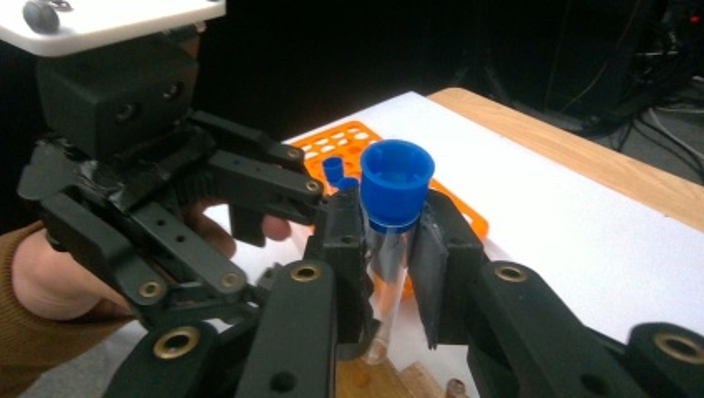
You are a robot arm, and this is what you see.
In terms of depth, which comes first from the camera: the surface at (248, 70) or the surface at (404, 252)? the surface at (404, 252)
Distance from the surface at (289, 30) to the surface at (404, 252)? 1.077 metres
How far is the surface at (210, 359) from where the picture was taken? 0.052 metres
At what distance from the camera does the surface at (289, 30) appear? 1.027 metres
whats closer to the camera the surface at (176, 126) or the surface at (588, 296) the surface at (176, 126)
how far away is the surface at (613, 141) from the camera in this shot 1.463 metres
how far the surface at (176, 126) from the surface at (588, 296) 0.319 metres
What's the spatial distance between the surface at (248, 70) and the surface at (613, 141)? 1.440 metres
